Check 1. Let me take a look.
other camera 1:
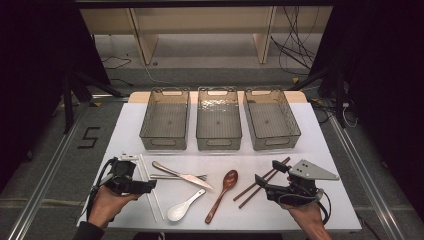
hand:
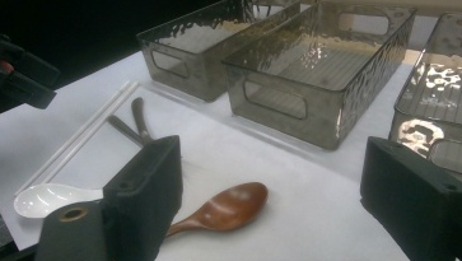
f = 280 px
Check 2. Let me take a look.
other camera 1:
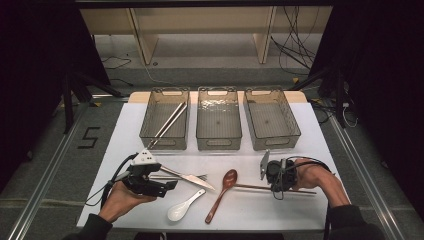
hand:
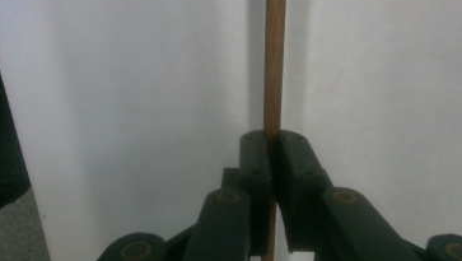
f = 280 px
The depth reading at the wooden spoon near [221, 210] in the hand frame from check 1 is 24.0 cm.
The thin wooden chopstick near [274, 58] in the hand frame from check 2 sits 8.4 cm from the camera.
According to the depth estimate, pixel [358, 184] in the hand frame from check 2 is 12.5 cm from the camera.
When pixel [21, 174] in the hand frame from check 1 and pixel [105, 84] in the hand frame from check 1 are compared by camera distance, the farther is pixel [105, 84] in the hand frame from check 1.
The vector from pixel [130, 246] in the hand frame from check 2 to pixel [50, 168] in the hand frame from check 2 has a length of 9.8 cm.
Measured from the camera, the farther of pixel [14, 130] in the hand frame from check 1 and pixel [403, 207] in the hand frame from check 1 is pixel [14, 130] in the hand frame from check 1.
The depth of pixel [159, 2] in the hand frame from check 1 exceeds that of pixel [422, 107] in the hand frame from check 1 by 41.4 cm.
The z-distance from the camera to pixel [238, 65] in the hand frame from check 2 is 11.7 cm.
